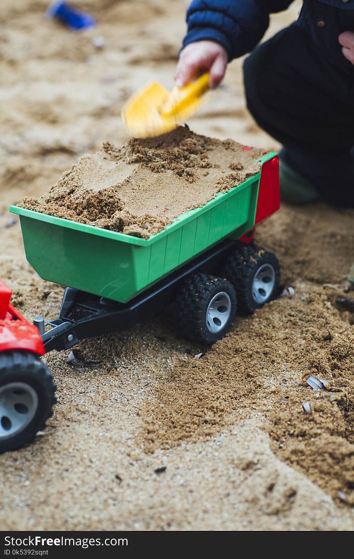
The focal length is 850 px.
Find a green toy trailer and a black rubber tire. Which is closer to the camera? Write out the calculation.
Green toy trailer: pixel (158, 266), depth ≈ 79.5 cm
Black rubber tire: pixel (247, 273), depth ≈ 90.4 cm
Depths: 79.5 < 90.4
Closer to the camera: green toy trailer
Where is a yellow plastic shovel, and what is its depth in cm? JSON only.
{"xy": [163, 107], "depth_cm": 93.0}
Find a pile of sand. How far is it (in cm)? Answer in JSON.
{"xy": [147, 181], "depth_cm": 84.2}
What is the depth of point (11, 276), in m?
0.973
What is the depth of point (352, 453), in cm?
73.2
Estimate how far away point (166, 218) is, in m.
0.790
